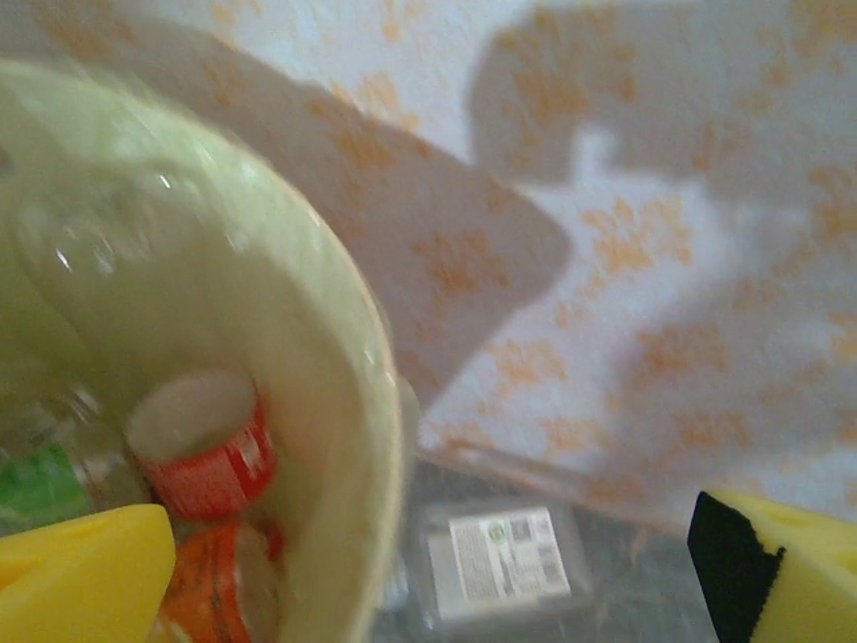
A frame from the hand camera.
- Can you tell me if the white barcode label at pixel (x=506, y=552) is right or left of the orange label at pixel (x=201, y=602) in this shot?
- right
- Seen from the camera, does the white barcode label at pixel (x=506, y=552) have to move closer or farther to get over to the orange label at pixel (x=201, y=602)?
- closer
